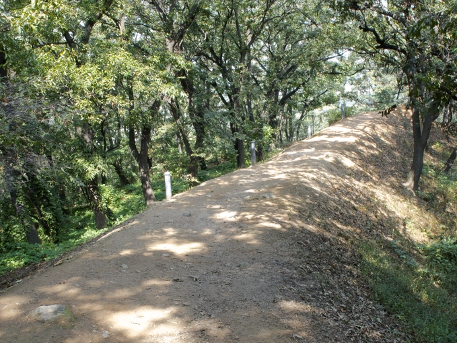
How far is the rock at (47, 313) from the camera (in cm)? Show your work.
Endpoints: (28, 314), (65, 310)
True size ~ 38.6 cm
Apparent size = sqrt((65 - 28)**2 + (314 - 310)**2) = 37 px
Focal length ~ 540 px
Depth = focal length * true size / apparent size = 540 * 38.6 / 37 = 563.4 cm
